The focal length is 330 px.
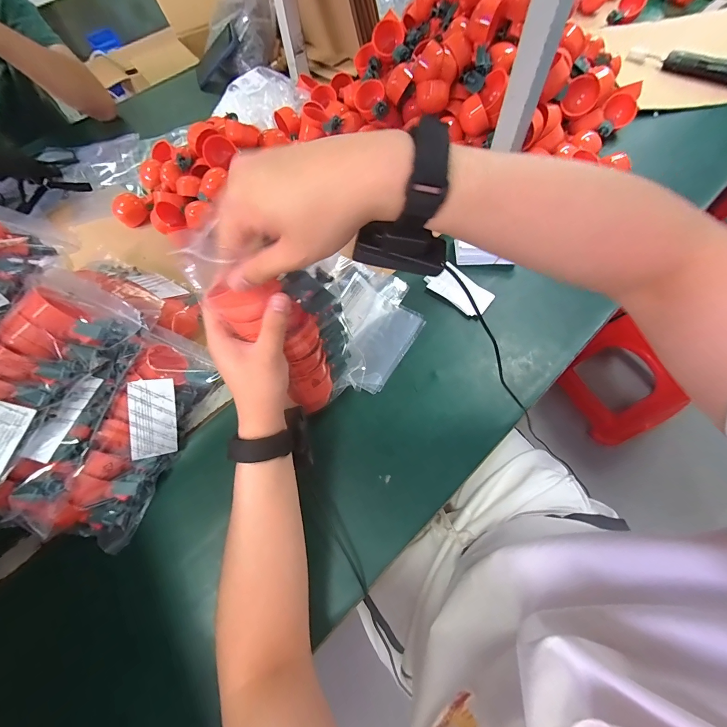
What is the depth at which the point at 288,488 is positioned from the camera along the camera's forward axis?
0.337m

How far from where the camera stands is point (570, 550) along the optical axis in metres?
0.282

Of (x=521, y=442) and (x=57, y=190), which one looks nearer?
(x=521, y=442)

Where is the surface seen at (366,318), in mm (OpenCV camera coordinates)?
(5, -73, 524)

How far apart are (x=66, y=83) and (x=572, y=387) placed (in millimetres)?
1578

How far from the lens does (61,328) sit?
1.171ft

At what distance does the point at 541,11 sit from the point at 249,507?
68.9cm

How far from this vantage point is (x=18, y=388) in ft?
1.136

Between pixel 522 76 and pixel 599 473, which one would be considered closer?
pixel 522 76

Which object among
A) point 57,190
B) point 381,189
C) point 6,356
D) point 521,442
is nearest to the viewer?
point 381,189

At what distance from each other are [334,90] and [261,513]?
0.882 meters

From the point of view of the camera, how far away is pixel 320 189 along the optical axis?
20.1 cm

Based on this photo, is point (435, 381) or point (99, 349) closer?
point (99, 349)

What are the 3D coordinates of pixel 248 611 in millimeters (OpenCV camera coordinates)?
(-103, 222, 291)

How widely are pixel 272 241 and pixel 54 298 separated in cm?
30.8

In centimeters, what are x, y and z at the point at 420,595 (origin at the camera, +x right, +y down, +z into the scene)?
(8.4, 34.1, 47.8)

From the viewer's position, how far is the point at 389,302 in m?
0.535

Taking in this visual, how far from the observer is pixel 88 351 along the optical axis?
377 millimetres

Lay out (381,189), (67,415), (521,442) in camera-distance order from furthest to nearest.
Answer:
(521,442) > (67,415) > (381,189)

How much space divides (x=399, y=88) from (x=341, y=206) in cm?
58.9

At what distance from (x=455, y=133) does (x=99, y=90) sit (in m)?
0.875

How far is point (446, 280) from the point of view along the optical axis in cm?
54.7

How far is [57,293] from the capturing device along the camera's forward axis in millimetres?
370
